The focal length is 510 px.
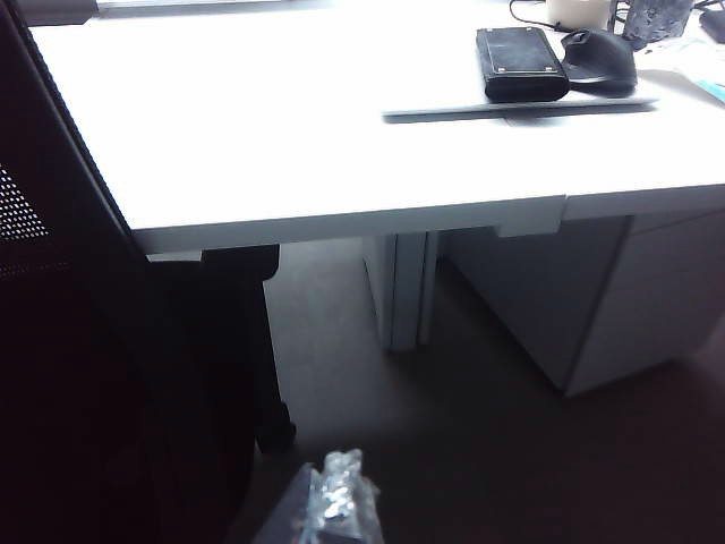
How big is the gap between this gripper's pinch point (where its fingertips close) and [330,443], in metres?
1.19

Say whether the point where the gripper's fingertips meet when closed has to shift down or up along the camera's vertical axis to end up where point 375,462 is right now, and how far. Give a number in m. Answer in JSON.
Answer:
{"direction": "down", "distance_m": 0.401}

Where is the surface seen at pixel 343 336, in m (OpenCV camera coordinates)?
(-0.073, 0.190, 1.493)

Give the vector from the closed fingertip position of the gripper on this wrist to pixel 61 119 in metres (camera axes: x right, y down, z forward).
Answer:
(-0.170, -0.125, 0.205)

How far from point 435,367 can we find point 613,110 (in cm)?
92.8

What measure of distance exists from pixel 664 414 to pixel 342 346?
0.83 meters

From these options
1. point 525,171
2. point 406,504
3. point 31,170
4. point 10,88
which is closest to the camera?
point 10,88

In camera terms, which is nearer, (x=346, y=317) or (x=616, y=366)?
(x=616, y=366)

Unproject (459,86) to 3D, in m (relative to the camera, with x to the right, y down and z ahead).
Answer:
(0.110, -0.223, 0.628)

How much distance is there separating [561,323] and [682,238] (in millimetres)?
313

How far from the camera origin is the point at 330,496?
0.281 feet

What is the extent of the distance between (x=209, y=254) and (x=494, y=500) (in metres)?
0.90

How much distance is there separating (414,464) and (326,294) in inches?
24.94

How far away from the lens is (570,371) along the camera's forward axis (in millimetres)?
1195

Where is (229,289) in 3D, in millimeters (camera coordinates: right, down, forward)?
(-142, 19, 525)

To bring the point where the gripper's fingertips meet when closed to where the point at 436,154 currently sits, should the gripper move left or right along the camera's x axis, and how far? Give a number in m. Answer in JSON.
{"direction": "right", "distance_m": 0.074}

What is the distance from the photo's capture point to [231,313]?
21.58 inches

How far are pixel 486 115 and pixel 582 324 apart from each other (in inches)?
27.08

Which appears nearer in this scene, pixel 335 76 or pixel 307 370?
pixel 335 76

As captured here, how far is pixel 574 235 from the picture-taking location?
104.6 centimetres

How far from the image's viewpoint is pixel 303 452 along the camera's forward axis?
120.5 centimetres

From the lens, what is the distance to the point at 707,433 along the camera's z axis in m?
1.22

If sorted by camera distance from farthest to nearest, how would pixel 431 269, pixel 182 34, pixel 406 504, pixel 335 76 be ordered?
1. pixel 431 269
2. pixel 406 504
3. pixel 182 34
4. pixel 335 76

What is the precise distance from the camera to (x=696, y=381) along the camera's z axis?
133.1cm

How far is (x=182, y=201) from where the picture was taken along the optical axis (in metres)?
0.42

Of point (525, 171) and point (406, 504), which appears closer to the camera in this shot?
point (525, 171)

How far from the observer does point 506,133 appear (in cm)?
53.1
